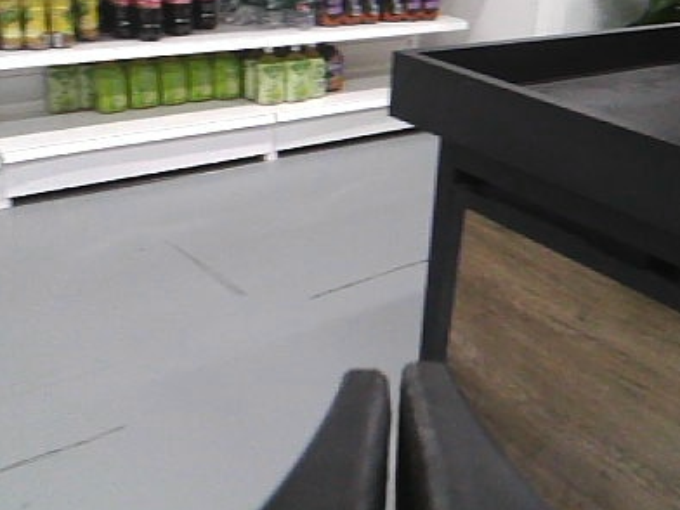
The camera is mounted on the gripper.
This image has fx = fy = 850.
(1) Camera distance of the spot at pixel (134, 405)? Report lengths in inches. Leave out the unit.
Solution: 67.3
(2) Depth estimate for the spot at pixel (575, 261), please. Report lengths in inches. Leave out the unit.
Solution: 44.7
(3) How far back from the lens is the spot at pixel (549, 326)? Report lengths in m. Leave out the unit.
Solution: 1.205
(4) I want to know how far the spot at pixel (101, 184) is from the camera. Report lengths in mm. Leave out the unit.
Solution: 2747
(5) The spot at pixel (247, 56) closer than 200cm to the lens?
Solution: No
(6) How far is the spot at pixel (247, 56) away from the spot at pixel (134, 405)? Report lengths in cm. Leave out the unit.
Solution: 165.3
